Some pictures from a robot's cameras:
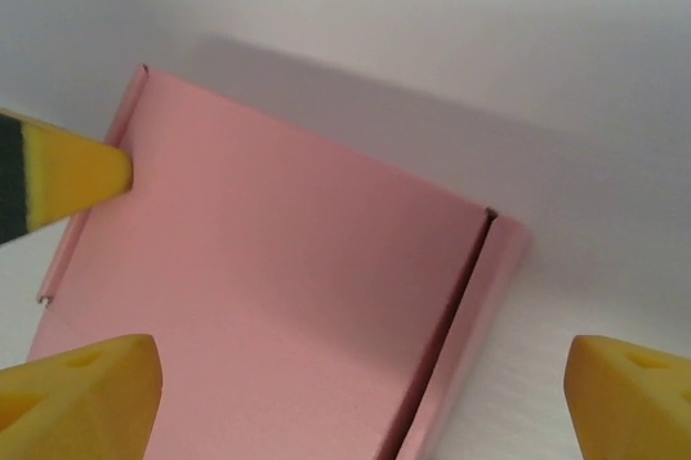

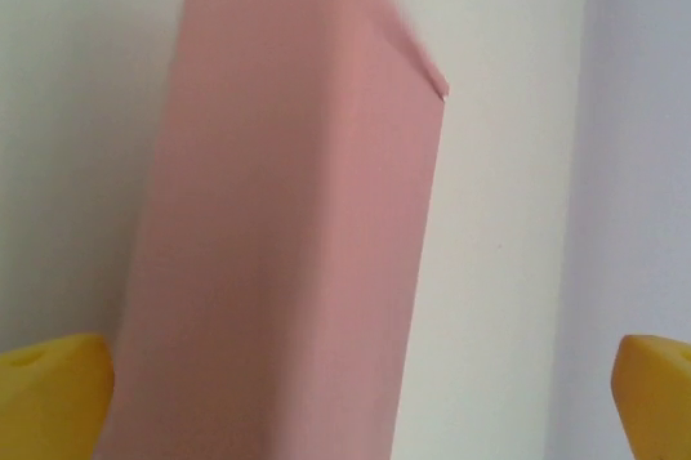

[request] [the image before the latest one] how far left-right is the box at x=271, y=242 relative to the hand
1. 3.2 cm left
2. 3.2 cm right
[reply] 1
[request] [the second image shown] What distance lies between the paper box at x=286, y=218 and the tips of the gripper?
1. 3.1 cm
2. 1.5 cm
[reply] 1
